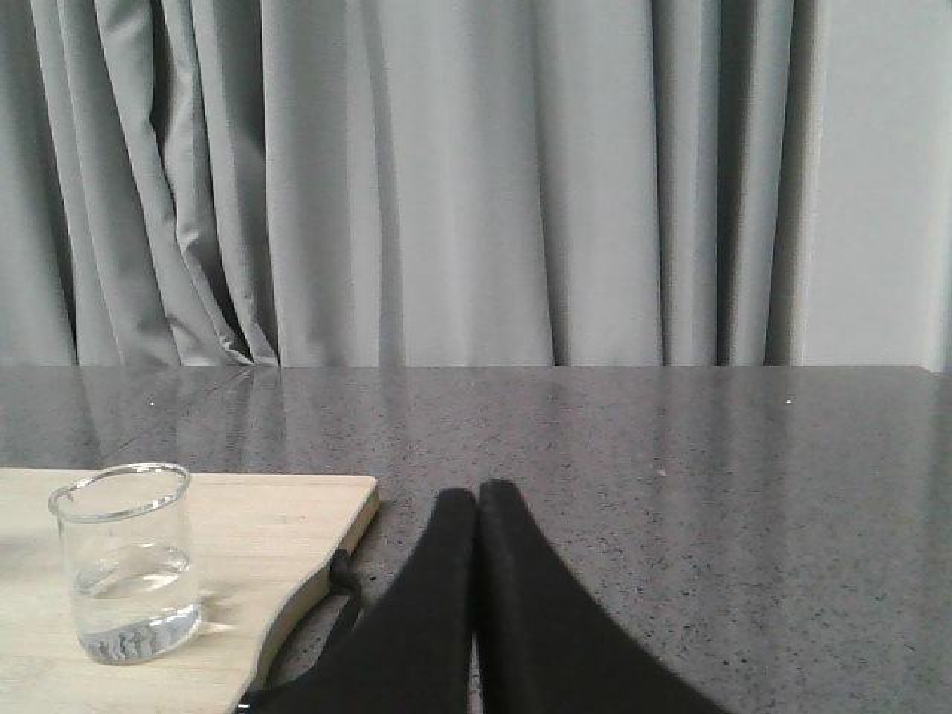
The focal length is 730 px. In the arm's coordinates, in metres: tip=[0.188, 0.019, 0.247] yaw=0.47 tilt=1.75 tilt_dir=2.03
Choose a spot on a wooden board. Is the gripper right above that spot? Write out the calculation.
Wooden board: pixel (265, 528)
Spot straight below the gripper: below the image
Error right in the image ≈ -0.114 m
Error up in the image ≈ 0.243 m
Image right, in the arm's axes = (cos(yaw), sin(yaw)) = (cos(0.47), sin(0.47)) = (0.892, 0.453)
Image up, in the arm's axes = (-sin(yaw), cos(yaw)) = (-0.453, 0.892)
Move = error right · image right + error up · image up = -0.114 · (0.892, 0.453) + 0.243 · (-0.453, 0.892) = (-0.212, 0.165) m
New position = tip + move = (0.188, 0.019) + (-0.212, 0.165) = (-0.024, 0.184) m
Length of the move = √((-0.212)² + 0.165²) = 0.269 m
Lined up (within 0.02 m)? 0.269 ≥ 0.02, so no
